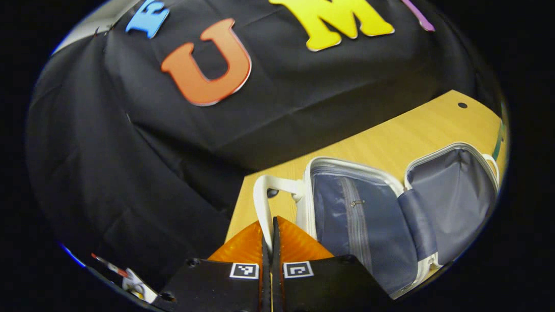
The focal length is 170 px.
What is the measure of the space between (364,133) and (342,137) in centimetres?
8.0

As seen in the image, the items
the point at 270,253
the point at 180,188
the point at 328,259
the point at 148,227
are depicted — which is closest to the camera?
the point at 328,259

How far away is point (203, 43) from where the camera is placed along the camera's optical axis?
13.70 inches

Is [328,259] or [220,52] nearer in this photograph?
[328,259]

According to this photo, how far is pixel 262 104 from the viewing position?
0.454 meters

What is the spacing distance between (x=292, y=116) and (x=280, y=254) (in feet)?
1.450

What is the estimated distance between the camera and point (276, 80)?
414mm

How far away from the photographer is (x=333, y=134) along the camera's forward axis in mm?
500

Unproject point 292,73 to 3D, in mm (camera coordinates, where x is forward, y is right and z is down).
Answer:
(400, 45, -263)

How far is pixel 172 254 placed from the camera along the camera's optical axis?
38.0 cm

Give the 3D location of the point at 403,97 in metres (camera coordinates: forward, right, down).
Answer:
(0.406, 0.453, -0.229)

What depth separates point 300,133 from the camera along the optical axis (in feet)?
1.649

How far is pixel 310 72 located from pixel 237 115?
0.264 meters

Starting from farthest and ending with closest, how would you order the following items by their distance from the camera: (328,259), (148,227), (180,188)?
(180,188) > (148,227) > (328,259)

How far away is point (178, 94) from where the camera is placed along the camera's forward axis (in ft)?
1.448

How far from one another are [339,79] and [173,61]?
55.4cm

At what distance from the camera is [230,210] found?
65.2 cm

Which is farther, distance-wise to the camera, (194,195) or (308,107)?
(194,195)

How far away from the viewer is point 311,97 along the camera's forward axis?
0.436 meters

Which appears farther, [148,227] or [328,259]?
[148,227]

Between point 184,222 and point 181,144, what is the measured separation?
0.331 metres

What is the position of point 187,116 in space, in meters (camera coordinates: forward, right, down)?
(0.474, -0.307, -0.153)

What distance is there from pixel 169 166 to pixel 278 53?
0.567m
